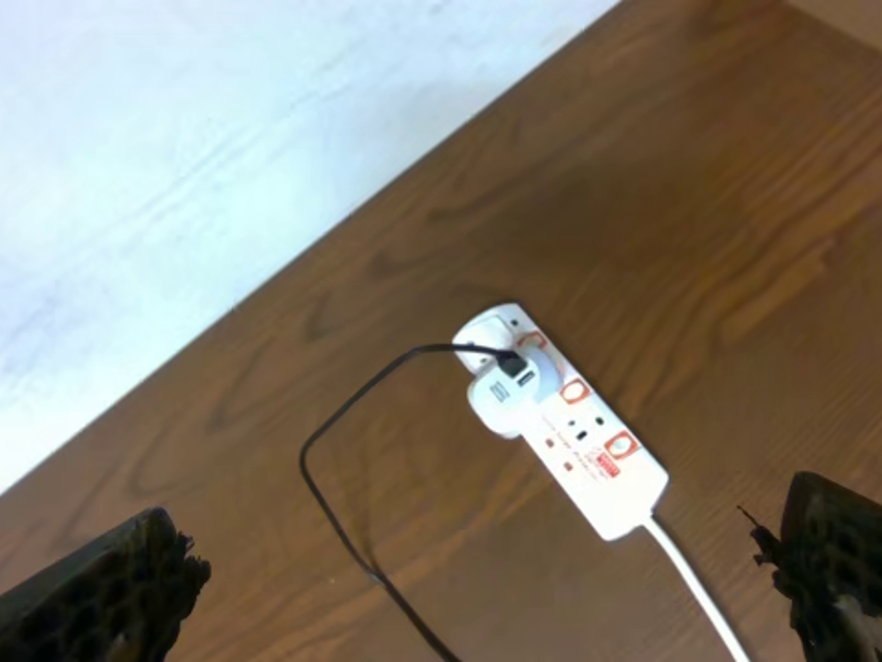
Euclidean distance to the plug at <517, 383> from fingertips (cm) = 35
the socket strip at <607, 471> horizontal side vs hand = right
fingertips to the socket strip at <607, 471> along approach axis (cm) = 28
